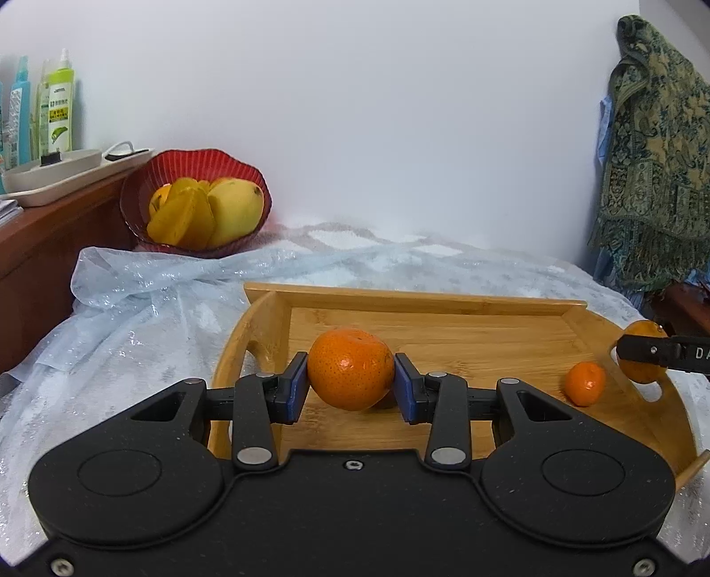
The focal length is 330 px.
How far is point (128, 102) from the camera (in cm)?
44.8
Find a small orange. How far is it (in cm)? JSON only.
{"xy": [586, 384], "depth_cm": 19.8}
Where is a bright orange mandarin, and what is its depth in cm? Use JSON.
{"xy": [351, 375], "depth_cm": 12.7}
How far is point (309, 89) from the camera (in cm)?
49.1
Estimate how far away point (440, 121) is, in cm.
53.3
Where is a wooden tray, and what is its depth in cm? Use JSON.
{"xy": [444, 298], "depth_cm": 30.6}
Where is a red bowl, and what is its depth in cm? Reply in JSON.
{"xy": [198, 167], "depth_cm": 46.6}
